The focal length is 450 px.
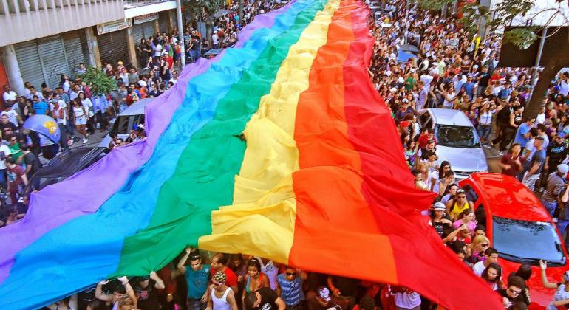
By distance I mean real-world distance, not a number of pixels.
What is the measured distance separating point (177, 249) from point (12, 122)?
25.3 ft

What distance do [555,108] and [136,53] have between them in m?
17.5

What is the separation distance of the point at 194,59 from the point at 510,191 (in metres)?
16.8

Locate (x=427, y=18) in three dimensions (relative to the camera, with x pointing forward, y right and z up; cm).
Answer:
(2803, 899, 857)

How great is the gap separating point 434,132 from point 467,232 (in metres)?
4.31

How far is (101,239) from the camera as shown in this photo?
5.20 meters

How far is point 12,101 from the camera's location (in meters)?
11.9

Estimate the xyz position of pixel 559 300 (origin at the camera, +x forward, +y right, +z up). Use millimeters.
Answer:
(5238, 3234, -1706)

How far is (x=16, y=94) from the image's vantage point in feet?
42.1

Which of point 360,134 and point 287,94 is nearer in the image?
point 360,134

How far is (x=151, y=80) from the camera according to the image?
15.1 metres

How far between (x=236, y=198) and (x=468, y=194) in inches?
170

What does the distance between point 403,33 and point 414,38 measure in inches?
91.1

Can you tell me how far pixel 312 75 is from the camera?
1096cm

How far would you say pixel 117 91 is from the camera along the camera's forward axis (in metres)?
14.0

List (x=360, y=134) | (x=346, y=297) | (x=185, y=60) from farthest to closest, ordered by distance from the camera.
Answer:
(x=185, y=60), (x=360, y=134), (x=346, y=297)

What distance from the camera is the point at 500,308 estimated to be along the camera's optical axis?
4.50 meters

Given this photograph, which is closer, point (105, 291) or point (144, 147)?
point (105, 291)

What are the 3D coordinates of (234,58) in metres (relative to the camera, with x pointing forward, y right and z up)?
(12.56, -1.41, 2.72)

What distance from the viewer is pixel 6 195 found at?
8.75 meters

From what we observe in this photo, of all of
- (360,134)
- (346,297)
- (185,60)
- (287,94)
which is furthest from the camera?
(185,60)

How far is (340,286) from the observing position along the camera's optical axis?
528cm

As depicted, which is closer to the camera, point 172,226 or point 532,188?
point 172,226
